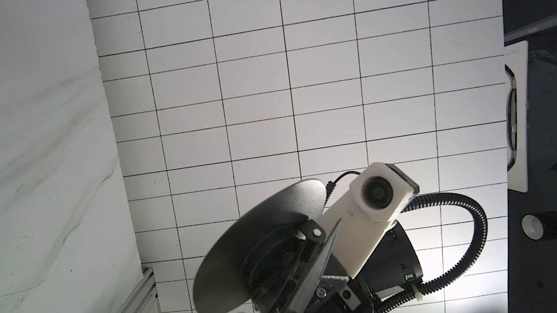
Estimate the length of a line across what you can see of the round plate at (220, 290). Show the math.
Physical span ~ 8.8 cm
Opposite edges: (197, 311), (310, 179)
Apparent span = sqrt((310 - 197)**2 + (311 - 179)**2) = 174 px
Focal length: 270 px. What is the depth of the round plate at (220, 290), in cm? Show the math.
Distance = focal length * physical span / apparent span = 270 * 8.8 / 174 = 13.7 cm
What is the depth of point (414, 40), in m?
0.641
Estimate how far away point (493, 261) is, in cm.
70.9
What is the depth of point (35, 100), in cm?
43.0
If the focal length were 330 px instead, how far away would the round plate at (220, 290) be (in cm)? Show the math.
Distance = focal length * physical span / apparent span = 330 * 8.8 / 174 = 16.7 cm
